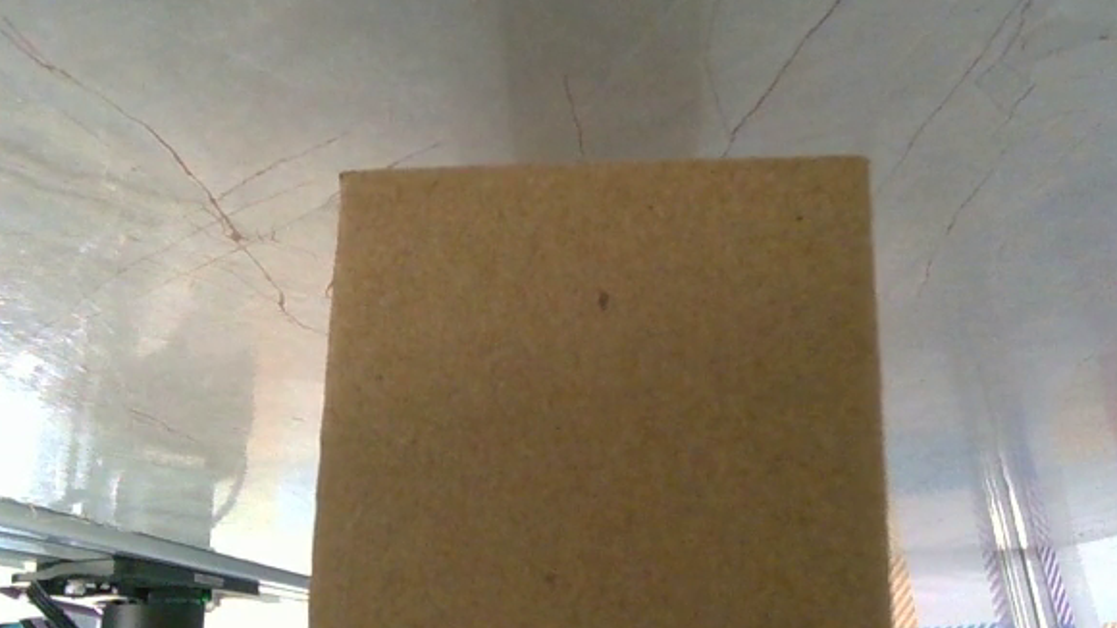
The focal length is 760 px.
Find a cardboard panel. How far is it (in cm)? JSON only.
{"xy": [599, 501], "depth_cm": 5.7}
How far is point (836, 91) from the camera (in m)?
0.089
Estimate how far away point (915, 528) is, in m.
0.540
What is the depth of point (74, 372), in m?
0.157
